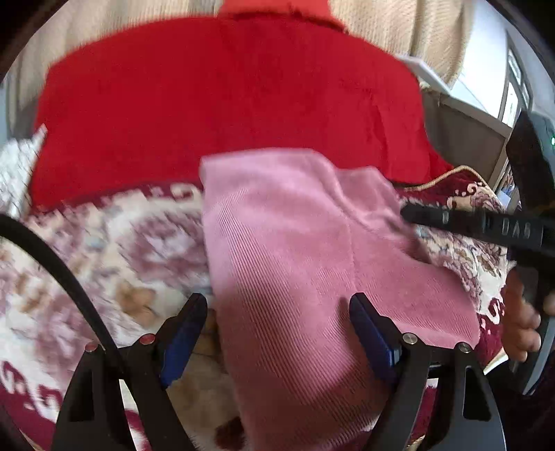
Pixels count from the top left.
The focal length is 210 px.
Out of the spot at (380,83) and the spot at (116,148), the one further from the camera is the spot at (380,83).
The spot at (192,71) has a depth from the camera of 35 centimeters.
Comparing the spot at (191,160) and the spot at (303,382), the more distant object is the spot at (191,160).
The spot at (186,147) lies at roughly 38 centimeters from the camera.
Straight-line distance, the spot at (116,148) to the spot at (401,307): 53 centimeters.
